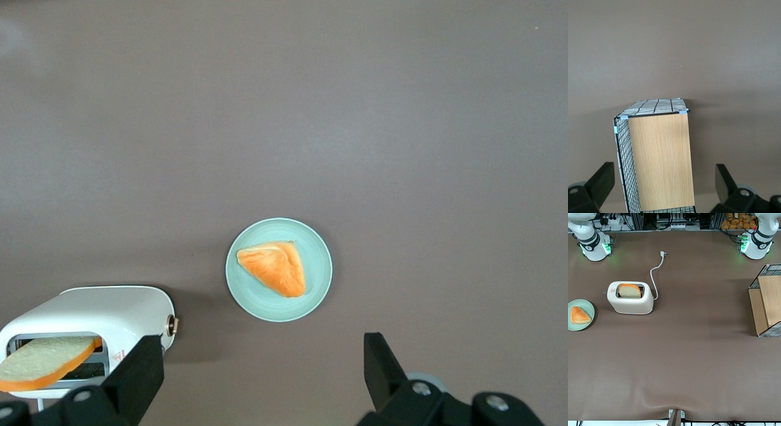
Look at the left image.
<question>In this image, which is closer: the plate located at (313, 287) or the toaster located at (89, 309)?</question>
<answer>the toaster</answer>
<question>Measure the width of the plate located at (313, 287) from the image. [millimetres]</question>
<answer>202 millimetres</answer>
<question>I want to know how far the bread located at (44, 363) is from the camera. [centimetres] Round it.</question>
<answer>47 centimetres</answer>
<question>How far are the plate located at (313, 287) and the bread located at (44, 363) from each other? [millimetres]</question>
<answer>434 millimetres</answer>
